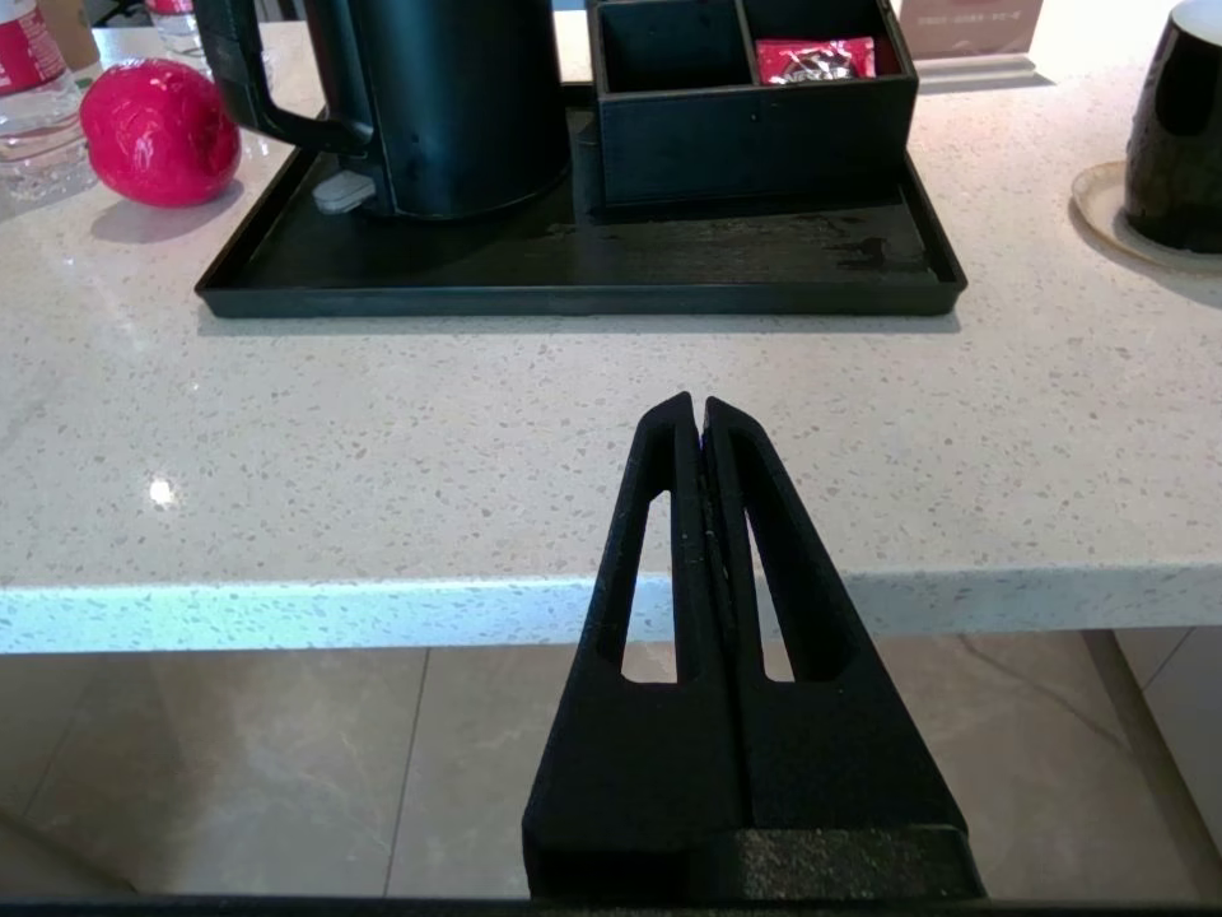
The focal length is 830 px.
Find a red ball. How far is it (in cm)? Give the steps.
Location: (159, 129)
Endpoints: (160, 60), (160, 206)
Size in the image = 206 - 60 = 146 px
True size ≈ 7.6 cm
Depth = focal length * true size / size in the image = 830 * 7.6 / 146 = 43.2 cm
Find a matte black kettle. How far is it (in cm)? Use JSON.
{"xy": [442, 125], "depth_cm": 40.8}
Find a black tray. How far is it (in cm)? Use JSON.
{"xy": [856, 256], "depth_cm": 41.0}
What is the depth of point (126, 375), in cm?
36.6
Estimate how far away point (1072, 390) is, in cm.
33.8
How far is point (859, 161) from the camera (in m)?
0.44
